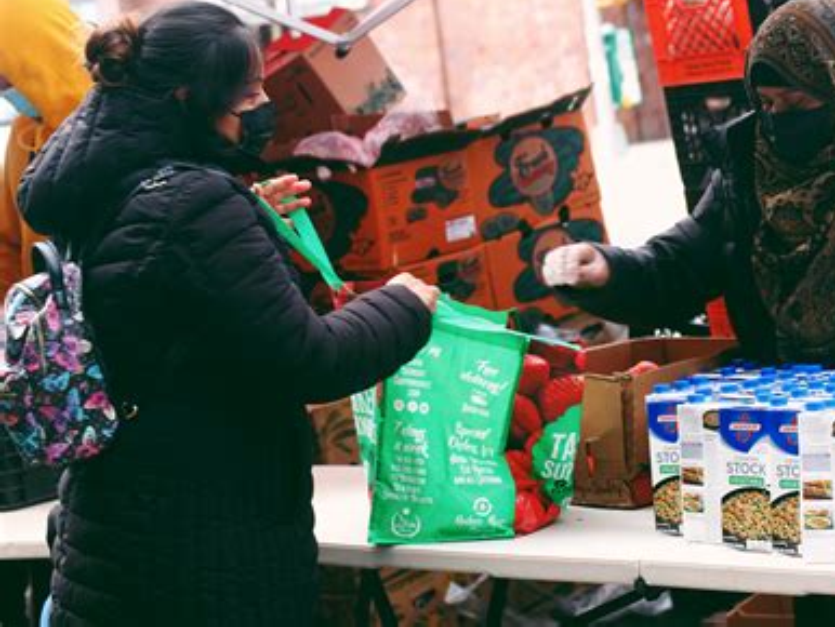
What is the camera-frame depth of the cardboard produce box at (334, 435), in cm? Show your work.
Edges: (330, 402), (338, 465)
Physical span parallel to the image plane ~ 17.8 cm
Span in pixels = sqrt((338 - 330)**2 + (465 - 402)**2) = 64 px
Focal length ~ 1590 px
Depth = focal length * physical span / span in pixels = 1590 * 17.8 / 64 = 442.2 cm
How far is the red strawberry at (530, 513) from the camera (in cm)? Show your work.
Edges: (527, 491), (526, 534)
Physical span parallel to the image plane ~ 8.4 cm
Span in pixels = sqrt((527 - 526)**2 + (534 - 491)**2) = 43 px
Depth = focal length * physical span / span in pixels = 1590 * 8.4 / 43 = 310.6 cm
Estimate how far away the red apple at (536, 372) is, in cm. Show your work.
Edges: (530, 353), (530, 395)
Physical span parallel to the image plane ~ 8.5 cm
Span in pixels = 395 - 353 = 42 px
Depth = focal length * physical span / span in pixels = 1590 * 8.5 / 42 = 321.8 cm
